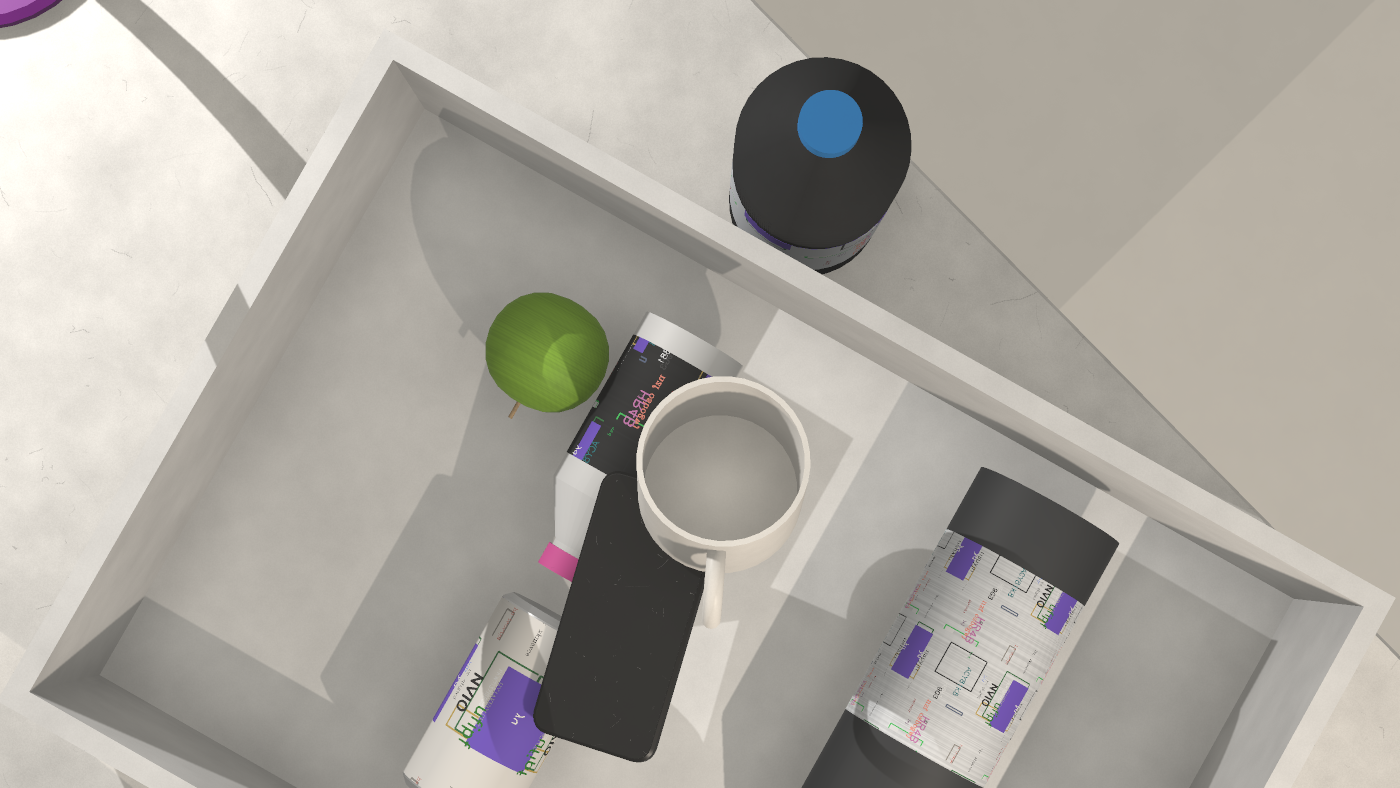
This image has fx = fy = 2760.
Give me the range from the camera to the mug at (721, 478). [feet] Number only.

4.9

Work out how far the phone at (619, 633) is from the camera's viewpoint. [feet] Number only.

4.9

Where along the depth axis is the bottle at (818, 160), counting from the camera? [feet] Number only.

4.3

